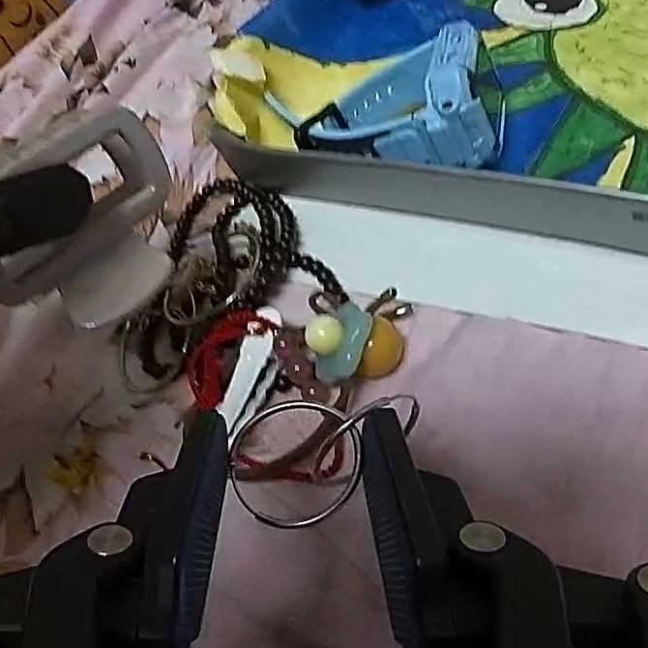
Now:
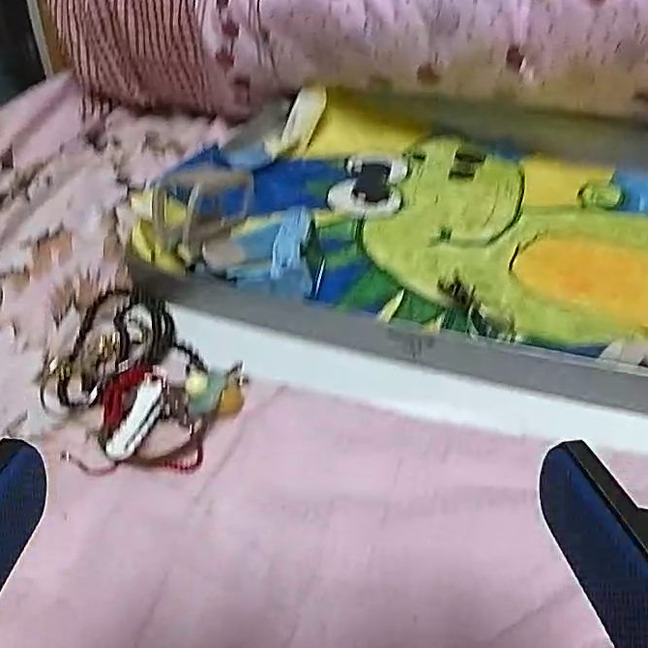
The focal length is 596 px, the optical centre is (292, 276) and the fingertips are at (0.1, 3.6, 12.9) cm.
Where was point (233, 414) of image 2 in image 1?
[389, 374]
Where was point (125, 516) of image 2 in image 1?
[237, 563]
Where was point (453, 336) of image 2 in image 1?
out of view
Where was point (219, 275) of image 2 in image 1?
[352, 144]
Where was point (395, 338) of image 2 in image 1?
[645, 221]
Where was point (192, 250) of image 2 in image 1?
[308, 110]
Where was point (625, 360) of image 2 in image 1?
out of view
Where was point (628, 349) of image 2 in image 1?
out of view
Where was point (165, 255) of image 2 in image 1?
[271, 124]
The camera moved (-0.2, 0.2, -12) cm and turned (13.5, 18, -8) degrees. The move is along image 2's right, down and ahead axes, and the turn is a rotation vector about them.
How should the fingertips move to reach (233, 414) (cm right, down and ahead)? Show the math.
Match in image 1: (389, 374)
Lens distortion: small
Corrected for the turn = (389, 374) rotated by (-13.5, -18, 8) degrees = (174, 528)
Parallax in y = 528 - 414 = 114 px
Pixels from centre = 528 - 276 = 252 px
Depth = (focal length · move down - pixels from centre · move ahead) / parallax = (596 · 0.2 - 252 · (-12)) / 114 = (119.2 - (-3024)) / 114 = 3143.2 / 114 = 27.6 cm
Right of the camera ≈ -2.8 cm
Down from the camera ≈ 6.5 cm
From the fingertips = (right, down, depth) - fingertips = (-2.8, 6.5, 27.6) - (0.1, 3.6, 12.9) = (-2.9, 2.9, 14.7) cm
If I closed now, would that point be between the fingertips? no
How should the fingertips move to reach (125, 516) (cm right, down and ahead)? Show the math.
Match in image 1: (237, 563)
Lens distortion: large, but it has little effect on this depth
Corrected for the turn = (237, 563) rotated by (-13.5, -18, 8) degrees = (-58, 779)
Parallax in y = 779 - 516 = 263 px
Pixels from centre = 779 - 276 = 503 px
Depth = (focal length · move down - pixels from centre · move ahead) / parallax = (596 · 0.2 - 503 · (-12)) / 263 = (119.2 - (-6036)) / 263 = 6155.2 / 263 = 23.4 cm
Right of the camera ≈ -7.2 cm
Down from the camera ≈ 10.3 cm
From the fingertips = (right, down, depth) - fingertips = (-7.2, 10.3, 23.4) - (0.1, 3.6, 12.9) = (-7.3, 6.7, 10.5) cm
If I closed now, would that point be between the fingertips? no
